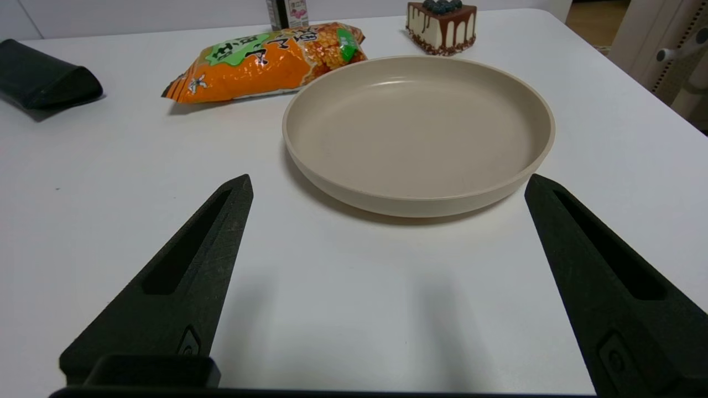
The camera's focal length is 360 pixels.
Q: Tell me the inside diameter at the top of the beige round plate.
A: 20.5 cm.
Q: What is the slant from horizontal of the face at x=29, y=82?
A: 18°.
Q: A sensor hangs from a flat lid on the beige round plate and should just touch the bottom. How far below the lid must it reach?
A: 2.7 cm.
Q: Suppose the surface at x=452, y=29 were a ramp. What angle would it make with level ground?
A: 83°.
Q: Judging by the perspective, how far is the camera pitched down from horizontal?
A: 42°.
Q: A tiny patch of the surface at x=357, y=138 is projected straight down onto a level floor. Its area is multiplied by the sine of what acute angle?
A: 87°.
